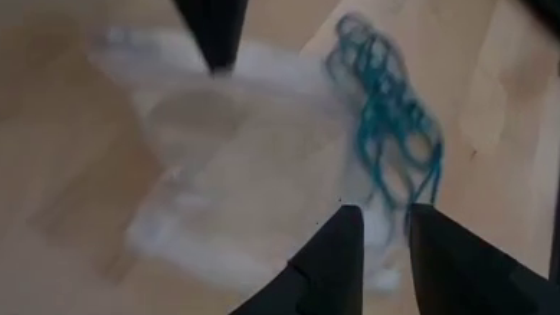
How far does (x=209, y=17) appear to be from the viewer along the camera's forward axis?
7.66 inches

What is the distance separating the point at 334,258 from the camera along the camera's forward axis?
0.076 m

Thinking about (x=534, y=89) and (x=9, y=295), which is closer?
(x=9, y=295)

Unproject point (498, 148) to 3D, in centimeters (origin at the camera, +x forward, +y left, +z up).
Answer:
(36.0, -17.8, 0.7)

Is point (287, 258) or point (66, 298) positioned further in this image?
point (287, 258)

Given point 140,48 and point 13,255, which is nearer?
point 13,255

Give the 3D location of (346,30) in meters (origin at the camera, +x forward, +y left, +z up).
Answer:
(0.328, -0.048, 0.091)

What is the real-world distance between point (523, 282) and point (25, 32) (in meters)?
0.233

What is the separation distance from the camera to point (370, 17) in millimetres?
346

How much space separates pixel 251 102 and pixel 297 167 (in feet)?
0.147

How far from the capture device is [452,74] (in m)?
0.368

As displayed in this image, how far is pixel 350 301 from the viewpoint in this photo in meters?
0.073

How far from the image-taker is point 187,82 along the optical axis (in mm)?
254

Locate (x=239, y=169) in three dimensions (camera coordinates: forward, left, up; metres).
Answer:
(0.248, 0.020, -0.006)

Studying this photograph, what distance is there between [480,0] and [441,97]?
0.535 ft

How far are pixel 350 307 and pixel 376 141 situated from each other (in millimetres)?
234

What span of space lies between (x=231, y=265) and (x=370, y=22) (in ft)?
0.700

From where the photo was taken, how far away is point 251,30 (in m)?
0.287

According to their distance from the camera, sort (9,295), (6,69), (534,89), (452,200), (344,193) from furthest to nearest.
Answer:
(534,89) > (452,200) > (344,193) > (6,69) > (9,295)

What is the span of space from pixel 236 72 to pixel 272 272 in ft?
0.371

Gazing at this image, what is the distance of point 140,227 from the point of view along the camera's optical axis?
21.5 centimetres

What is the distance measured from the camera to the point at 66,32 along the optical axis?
0.769 ft

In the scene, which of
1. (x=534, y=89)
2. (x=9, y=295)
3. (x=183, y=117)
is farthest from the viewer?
(x=534, y=89)
